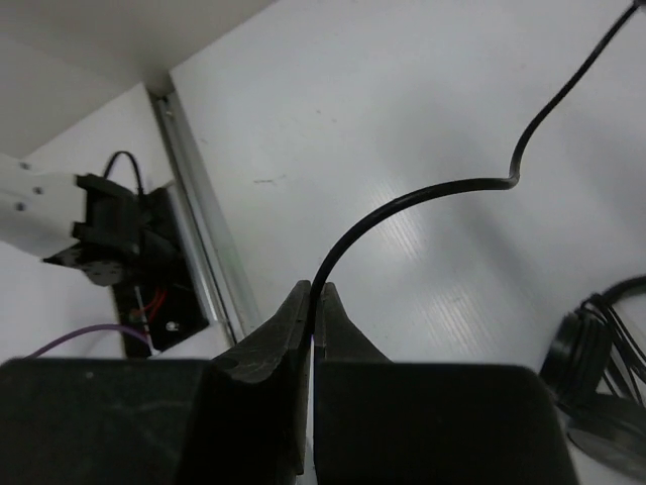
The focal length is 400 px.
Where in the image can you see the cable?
(404, 202)

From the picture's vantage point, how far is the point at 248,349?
0.083m

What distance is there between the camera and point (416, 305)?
1.239ft

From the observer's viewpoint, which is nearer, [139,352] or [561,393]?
[561,393]

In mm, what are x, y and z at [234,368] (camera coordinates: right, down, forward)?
(-17, 23, 70)

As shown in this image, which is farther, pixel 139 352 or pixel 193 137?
pixel 193 137

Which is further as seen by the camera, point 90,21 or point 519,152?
point 90,21

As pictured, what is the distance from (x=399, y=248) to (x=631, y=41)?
0.314m

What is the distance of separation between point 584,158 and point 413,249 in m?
0.184

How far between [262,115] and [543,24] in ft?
1.111

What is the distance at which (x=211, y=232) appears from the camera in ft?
1.581

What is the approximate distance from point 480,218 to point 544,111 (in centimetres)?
13.0

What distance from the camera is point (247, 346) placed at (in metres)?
0.085

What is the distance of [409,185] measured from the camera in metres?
0.418

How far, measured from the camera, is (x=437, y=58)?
0.457 m

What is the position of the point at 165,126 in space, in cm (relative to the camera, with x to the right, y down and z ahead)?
(-24.0, -16.2, 56.7)

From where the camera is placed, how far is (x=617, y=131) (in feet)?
1.224

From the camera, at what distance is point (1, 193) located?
278 mm
